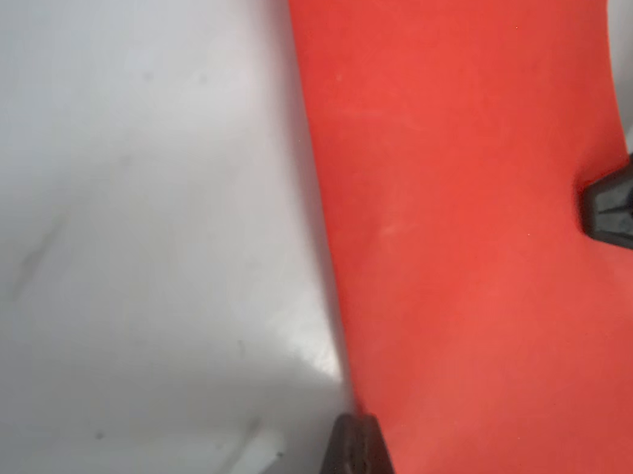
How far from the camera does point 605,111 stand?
0.115 meters

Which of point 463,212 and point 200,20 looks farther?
point 463,212

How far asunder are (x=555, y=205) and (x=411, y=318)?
0.177ft

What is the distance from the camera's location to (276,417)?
94 mm

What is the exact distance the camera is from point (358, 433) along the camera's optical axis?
8.8 cm

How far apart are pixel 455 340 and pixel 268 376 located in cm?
4.8

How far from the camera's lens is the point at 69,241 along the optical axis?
7.5 cm

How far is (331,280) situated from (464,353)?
0.139ft

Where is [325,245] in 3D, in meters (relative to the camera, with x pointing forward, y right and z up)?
(0.092, 0.003, -0.001)

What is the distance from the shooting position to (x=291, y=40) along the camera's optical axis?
0.081 meters

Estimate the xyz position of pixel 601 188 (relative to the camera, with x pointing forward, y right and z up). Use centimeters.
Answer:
(10.9, 8.3, 1.3)

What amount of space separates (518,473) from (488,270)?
6.0cm

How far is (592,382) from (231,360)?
11.3 centimetres

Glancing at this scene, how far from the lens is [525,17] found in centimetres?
9.5

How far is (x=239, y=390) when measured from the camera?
90 mm

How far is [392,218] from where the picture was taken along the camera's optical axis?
0.092 metres

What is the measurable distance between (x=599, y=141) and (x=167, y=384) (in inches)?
5.17

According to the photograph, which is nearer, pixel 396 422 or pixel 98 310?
pixel 98 310

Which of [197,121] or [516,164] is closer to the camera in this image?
[197,121]

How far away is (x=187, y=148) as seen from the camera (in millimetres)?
79

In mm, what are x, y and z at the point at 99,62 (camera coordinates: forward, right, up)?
(72, -37, 28)
